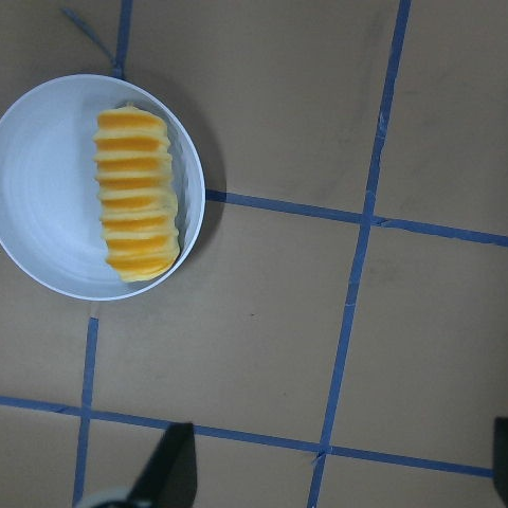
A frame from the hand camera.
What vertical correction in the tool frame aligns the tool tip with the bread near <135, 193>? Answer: You'd move 8.6cm up.
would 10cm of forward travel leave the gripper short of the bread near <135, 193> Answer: Yes
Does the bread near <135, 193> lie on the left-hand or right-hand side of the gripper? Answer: Left, no doubt.
